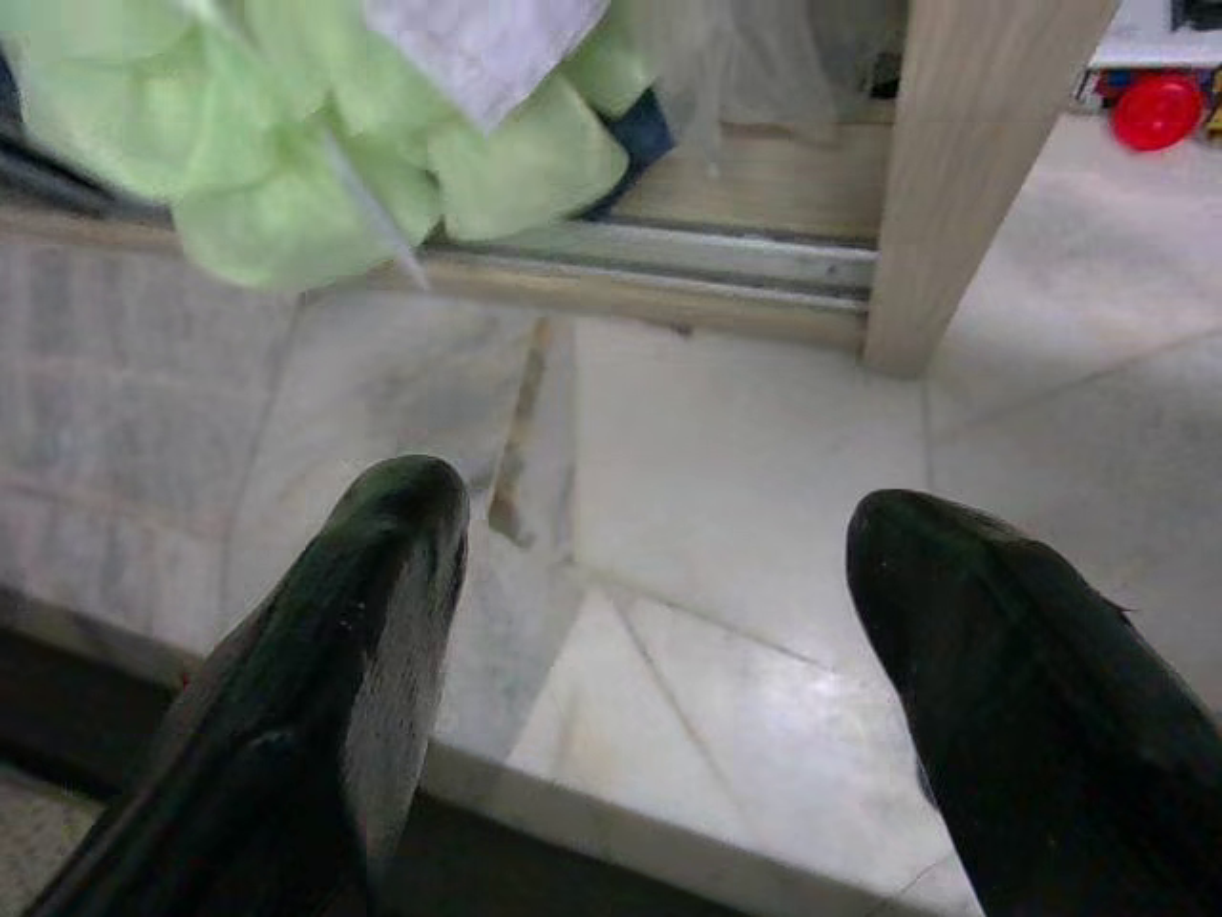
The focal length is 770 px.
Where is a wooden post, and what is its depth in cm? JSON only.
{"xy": [982, 174], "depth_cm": 28.7}
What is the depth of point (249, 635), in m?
0.062
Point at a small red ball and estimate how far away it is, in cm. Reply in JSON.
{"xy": [1154, 107], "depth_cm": 59.2}
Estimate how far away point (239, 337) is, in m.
0.827
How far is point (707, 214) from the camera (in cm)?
56.4
